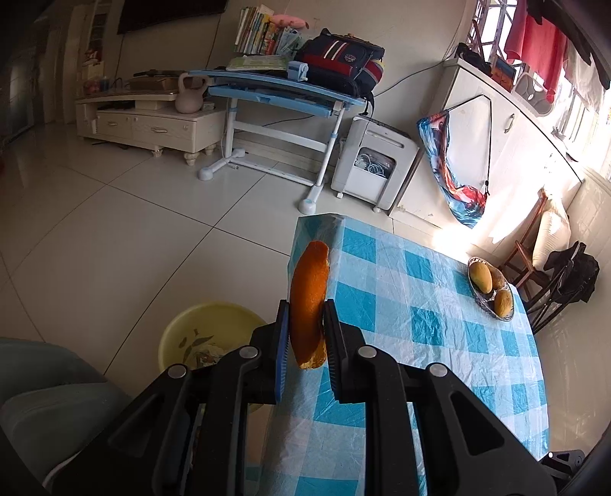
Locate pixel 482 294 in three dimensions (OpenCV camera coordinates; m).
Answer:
(0.340, 0.090, 0.351)

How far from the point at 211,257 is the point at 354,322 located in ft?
2.246

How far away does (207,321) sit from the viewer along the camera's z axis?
443 millimetres

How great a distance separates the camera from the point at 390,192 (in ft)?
3.929

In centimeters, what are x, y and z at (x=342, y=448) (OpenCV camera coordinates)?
(3.4, 17.9, 15.1)

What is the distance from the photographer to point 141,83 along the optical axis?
992mm

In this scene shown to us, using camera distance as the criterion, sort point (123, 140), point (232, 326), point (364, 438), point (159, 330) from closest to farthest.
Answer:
point (364, 438) < point (232, 326) < point (159, 330) < point (123, 140)

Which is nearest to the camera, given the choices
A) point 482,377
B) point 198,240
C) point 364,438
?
point 364,438

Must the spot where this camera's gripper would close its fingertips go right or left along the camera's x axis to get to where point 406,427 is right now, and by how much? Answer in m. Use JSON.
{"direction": "right", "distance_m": 0.026}

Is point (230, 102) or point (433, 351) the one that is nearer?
point (433, 351)

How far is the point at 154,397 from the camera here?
5.1 centimetres

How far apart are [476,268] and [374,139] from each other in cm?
88.2

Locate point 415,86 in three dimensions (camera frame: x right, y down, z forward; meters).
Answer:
(0.615, -0.898, 0.970)

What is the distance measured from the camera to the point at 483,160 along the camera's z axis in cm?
89.8

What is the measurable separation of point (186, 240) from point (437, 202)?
49.51 inches

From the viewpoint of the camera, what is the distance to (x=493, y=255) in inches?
48.49

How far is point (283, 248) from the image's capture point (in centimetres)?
93.4

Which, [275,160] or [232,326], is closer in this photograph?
[232,326]

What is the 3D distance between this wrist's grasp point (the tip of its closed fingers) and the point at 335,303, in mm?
145

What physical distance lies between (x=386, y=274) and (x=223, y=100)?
1406 millimetres

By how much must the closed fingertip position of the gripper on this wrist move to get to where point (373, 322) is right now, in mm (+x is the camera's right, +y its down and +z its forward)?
(82, 54, 133)

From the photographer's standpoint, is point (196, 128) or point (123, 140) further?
point (123, 140)

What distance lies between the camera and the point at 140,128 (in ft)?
3.585

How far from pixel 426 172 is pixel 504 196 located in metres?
0.539

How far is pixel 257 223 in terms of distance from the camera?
1.002 m

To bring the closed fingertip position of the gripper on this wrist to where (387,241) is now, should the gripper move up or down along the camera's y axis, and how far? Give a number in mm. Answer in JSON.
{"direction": "up", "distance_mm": 46}

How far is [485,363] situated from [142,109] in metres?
1.883
